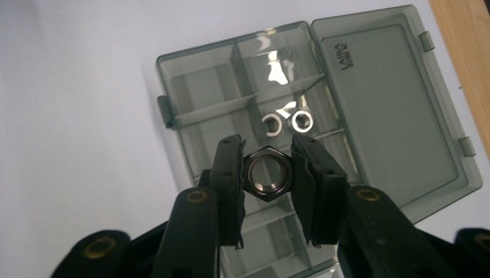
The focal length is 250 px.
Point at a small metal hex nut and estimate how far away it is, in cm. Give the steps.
Location: (267, 192)
Opposite edges: (267, 146), (267, 200)
Apparent span = 200 - 146 = 54 px
True span ~ 2.0 cm
Depth = focal length * true span / apparent span = 250 * 2.0 / 54 = 9.3 cm
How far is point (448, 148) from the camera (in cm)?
25.5
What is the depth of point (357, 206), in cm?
6.4
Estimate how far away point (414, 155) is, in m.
0.251
